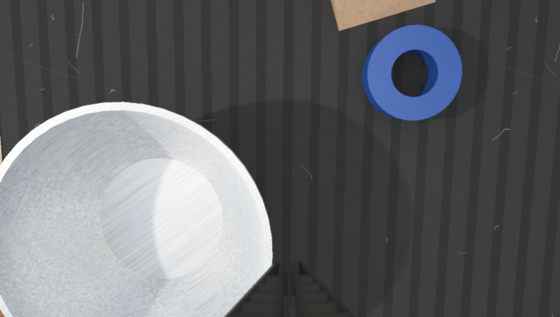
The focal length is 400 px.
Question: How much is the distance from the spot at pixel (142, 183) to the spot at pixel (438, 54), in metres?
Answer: 0.23

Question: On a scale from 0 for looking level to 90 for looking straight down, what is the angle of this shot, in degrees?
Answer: 83

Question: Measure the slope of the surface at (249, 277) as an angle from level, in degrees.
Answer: 66

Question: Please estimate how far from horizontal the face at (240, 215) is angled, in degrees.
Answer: 53

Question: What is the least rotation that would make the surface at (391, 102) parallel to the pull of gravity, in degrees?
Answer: 90

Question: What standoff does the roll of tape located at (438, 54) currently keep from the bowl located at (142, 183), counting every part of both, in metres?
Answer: 0.10

